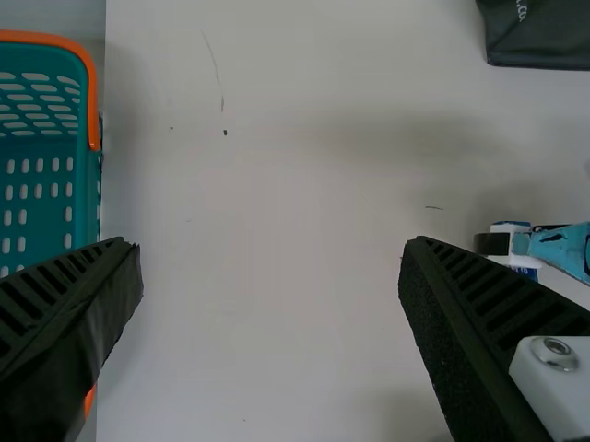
The spot at pixel x=135, y=16 has a depth from the camera of 41 cm.
The spot at pixel x=189, y=49 has a depth from the camera of 42 cm.
The spot at pixel x=214, y=405 has a depth from the camera of 34 cm.
